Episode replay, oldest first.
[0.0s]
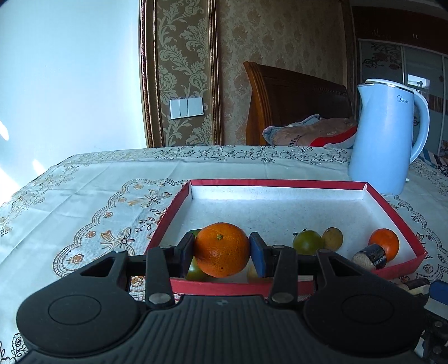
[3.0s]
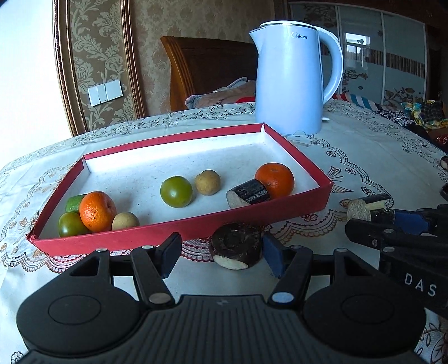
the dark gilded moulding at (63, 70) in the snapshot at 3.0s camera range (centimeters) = 58.2
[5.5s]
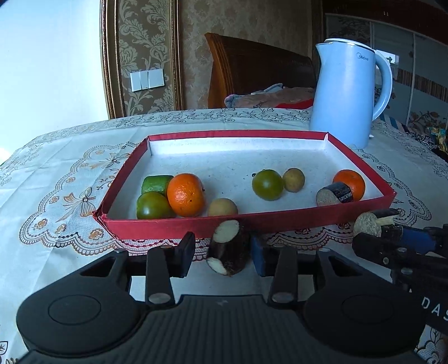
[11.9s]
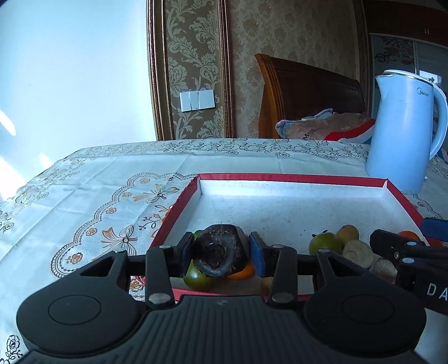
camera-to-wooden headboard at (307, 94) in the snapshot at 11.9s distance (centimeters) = 127.6
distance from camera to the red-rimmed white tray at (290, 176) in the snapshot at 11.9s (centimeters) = 29.5
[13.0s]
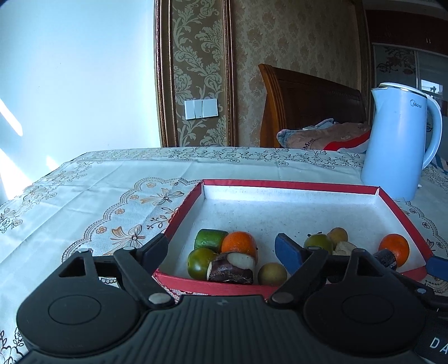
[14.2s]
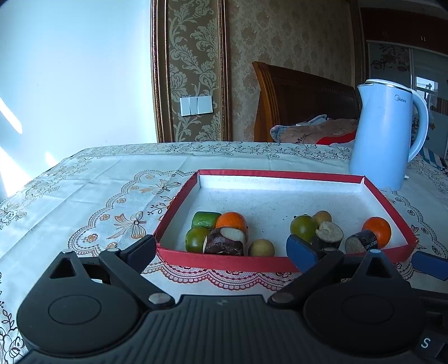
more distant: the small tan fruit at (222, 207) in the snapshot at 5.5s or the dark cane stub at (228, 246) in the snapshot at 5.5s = small tan fruit
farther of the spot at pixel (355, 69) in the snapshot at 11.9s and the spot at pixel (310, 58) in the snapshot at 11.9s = spot at pixel (355, 69) in the snapshot at 11.9s
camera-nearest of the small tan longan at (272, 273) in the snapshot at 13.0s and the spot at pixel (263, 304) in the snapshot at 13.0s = spot at pixel (263, 304) in the snapshot at 13.0s
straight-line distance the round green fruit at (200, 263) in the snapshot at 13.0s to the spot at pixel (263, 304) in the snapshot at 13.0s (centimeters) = 13.8
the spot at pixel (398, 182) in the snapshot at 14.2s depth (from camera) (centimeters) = 34.5
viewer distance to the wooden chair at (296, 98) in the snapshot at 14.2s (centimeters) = 131.4
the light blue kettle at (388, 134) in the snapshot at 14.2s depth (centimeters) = 32.1
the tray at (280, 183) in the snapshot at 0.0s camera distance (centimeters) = 32.7
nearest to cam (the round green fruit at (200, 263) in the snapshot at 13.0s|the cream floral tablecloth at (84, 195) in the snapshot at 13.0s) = round green fruit
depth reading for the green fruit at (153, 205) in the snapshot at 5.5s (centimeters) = 18.3
